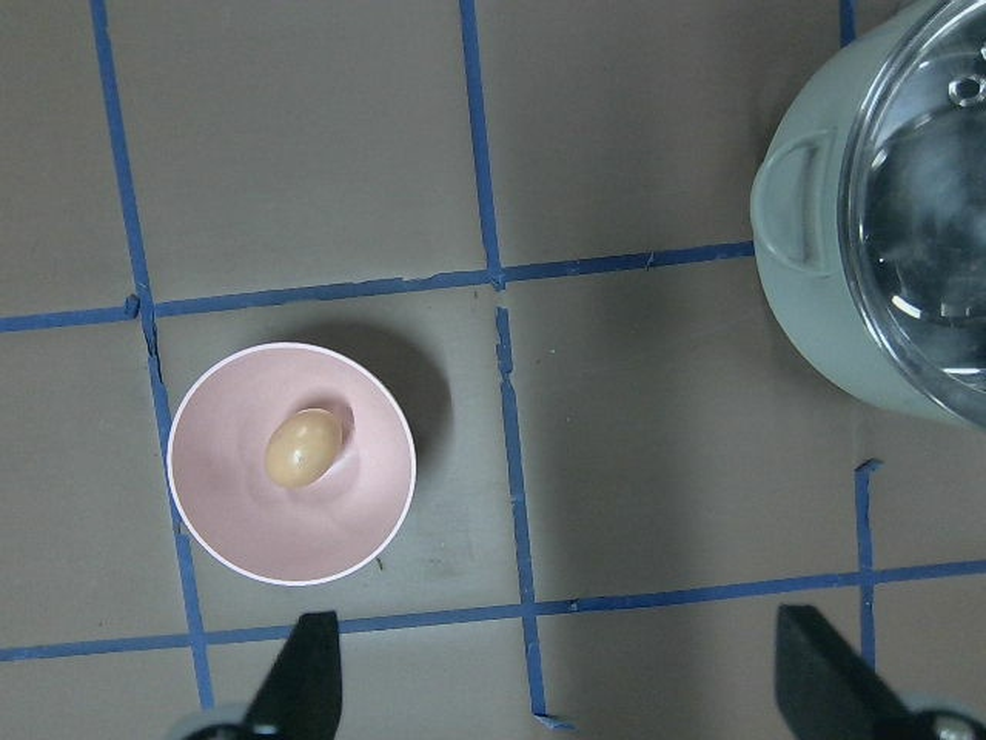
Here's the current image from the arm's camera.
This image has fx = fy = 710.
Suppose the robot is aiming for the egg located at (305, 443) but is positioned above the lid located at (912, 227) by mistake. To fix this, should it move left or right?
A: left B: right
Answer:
A
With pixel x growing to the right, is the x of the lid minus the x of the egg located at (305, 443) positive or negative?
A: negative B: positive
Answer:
B
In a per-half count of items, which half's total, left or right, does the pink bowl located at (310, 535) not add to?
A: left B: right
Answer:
B
